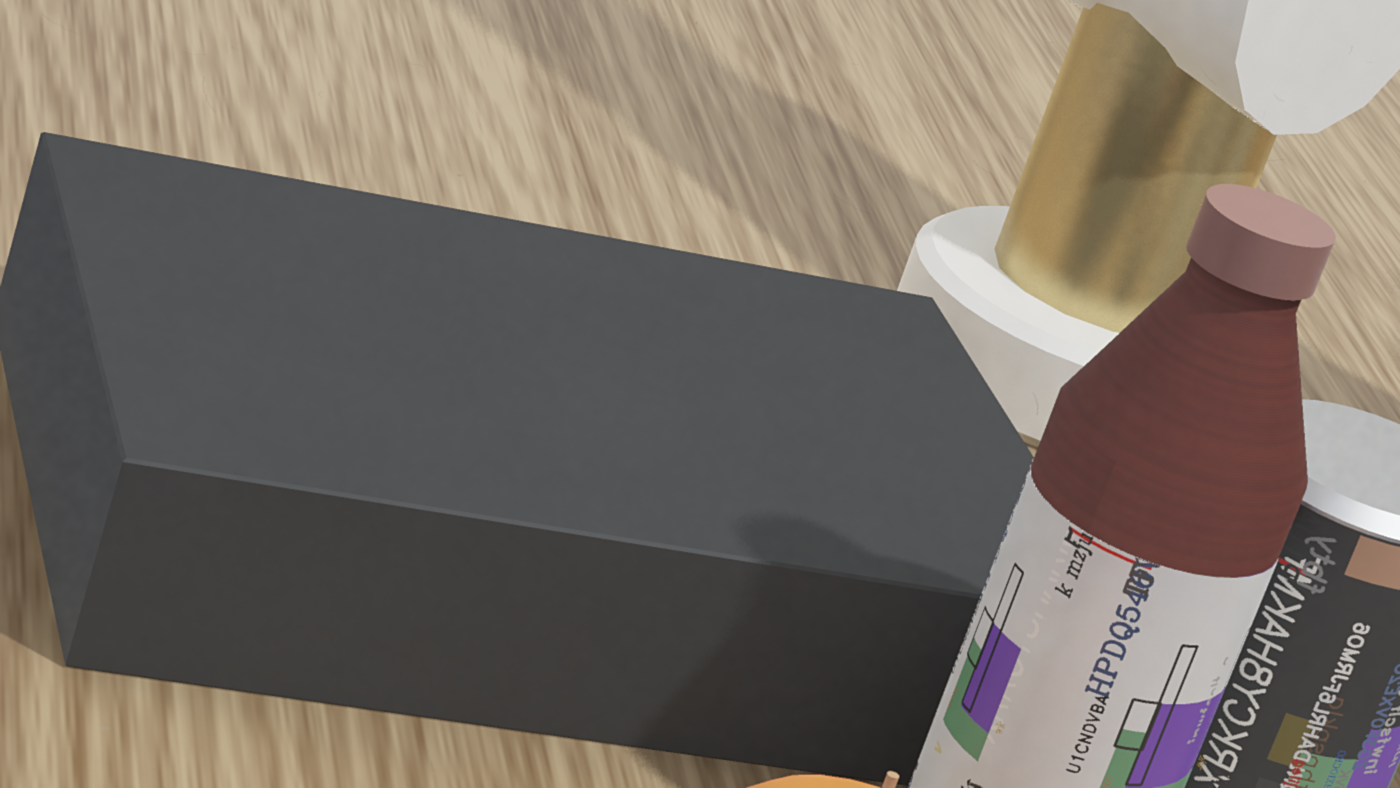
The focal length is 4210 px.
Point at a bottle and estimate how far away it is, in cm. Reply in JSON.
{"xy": [1144, 526], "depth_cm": 91.9}
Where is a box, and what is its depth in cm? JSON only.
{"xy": [493, 466], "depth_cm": 99.5}
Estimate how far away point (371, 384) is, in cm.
101.5
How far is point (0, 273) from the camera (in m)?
1.140
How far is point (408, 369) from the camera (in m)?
1.029
